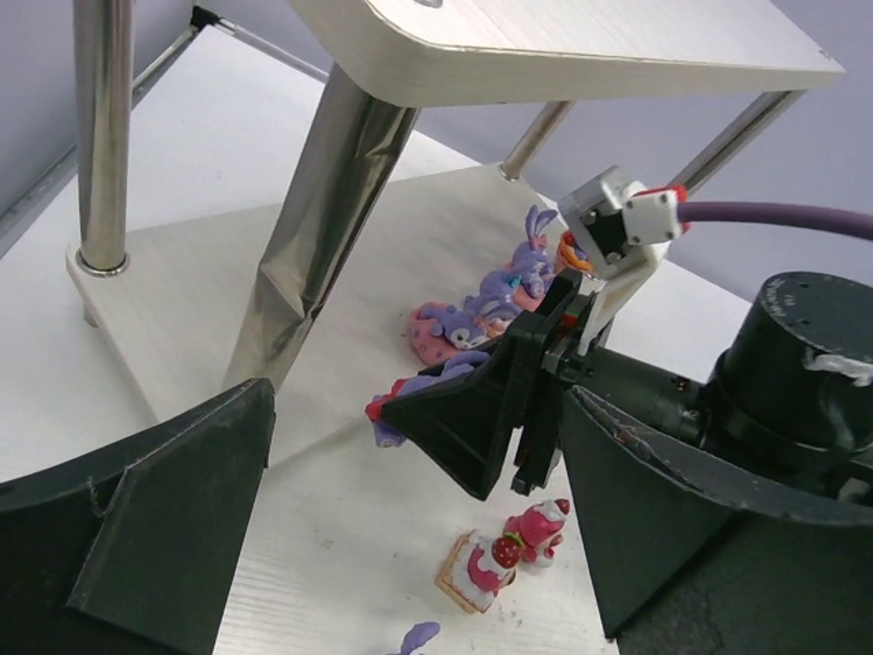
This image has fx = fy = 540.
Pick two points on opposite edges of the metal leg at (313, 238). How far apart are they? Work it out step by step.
True size ≈ 2.4 cm
Edge pixels: (278, 225), (349, 252)
Size in pixels = √((349 - 278)² + (252 - 225)²) = 76 px
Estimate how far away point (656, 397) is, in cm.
23.5
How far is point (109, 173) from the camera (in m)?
0.292
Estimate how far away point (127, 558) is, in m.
0.080
